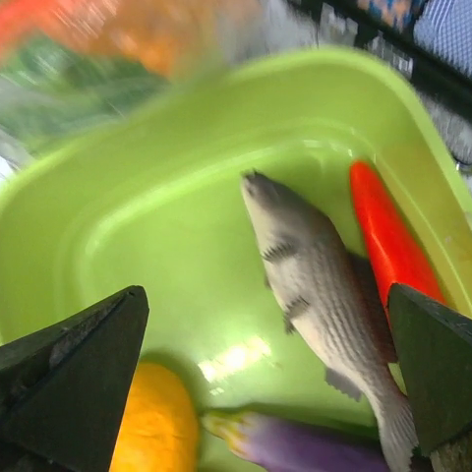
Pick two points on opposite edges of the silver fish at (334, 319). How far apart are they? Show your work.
True size ≈ 5.0 cm
Endpoints: (299, 333), (369, 306)
Size in pixels = sqrt((369 - 299)^2 + (333 - 306)^2) = 75 px
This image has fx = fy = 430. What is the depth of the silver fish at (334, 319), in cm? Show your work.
Depth = focal length * true size / size in pixels = 430 * 5.0 / 75 = 28.7 cm
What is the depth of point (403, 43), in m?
0.28
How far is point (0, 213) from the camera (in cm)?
24.3
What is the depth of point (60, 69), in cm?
14.5
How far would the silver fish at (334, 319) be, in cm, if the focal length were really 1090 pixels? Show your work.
Depth = focal length * true size / size in pixels = 1090 * 5.0 / 75 = 72.7 cm
